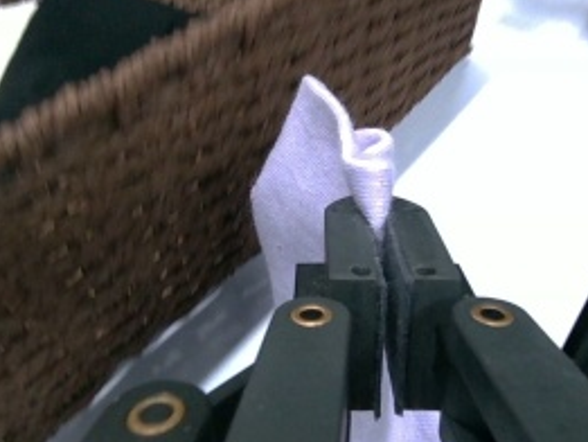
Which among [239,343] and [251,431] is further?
[239,343]

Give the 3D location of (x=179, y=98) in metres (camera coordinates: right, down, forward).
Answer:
(-0.033, -0.036, 0.143)

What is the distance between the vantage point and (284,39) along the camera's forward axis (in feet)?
0.546

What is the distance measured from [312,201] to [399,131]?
17.0cm

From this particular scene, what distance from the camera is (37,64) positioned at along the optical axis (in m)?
0.283

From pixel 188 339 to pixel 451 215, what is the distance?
14.3cm

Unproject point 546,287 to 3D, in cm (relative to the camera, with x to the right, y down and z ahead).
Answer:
(11.8, 3.1, 22.3)

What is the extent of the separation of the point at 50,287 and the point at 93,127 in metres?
0.050

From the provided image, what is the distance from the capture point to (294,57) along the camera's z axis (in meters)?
0.176

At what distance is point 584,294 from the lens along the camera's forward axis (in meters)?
0.221

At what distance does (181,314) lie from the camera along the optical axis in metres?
0.208

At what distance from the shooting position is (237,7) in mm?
148

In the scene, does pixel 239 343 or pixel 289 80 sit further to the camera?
pixel 239 343

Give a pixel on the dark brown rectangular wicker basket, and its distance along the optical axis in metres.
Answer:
[68,233], 0.137 metres

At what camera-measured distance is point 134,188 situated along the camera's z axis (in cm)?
14.7

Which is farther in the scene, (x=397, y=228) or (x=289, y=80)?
(x=289, y=80)

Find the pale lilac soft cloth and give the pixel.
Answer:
(321, 161)

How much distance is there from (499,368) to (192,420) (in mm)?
37

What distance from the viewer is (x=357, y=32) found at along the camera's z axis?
20.1cm
